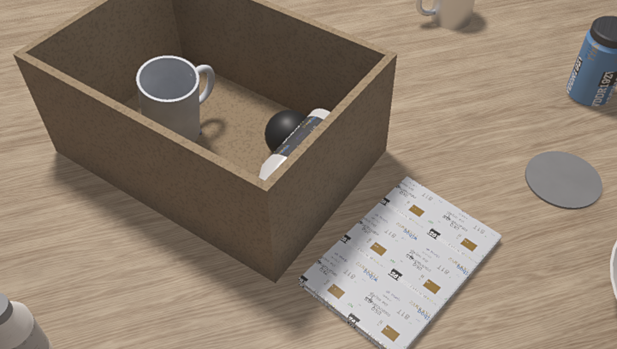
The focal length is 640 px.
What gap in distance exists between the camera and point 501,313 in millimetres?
724

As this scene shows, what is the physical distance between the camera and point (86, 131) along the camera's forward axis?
0.79 metres

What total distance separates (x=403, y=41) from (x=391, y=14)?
7.6 cm

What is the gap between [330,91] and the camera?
2.840ft

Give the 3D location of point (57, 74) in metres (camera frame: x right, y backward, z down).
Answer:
(-0.290, -0.744, -0.115)

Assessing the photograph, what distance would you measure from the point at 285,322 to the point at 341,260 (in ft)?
0.32

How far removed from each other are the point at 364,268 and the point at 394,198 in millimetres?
113

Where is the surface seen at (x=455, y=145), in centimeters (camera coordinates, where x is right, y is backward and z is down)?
(20.8, -89.7, -4.1)

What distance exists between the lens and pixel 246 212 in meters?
0.68

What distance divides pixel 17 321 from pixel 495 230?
0.55 meters

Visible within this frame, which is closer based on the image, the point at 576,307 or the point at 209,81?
the point at 576,307

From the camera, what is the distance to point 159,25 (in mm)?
947

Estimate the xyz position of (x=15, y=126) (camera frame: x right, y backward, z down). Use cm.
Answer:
(-42.2, -93.2, -7.0)

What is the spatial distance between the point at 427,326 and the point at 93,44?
56.1 centimetres

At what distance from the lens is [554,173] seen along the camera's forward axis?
85.6cm

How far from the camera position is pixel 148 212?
2.708ft

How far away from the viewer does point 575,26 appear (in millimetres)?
1079

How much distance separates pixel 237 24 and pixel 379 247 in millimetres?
371

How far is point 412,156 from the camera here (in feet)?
2.90
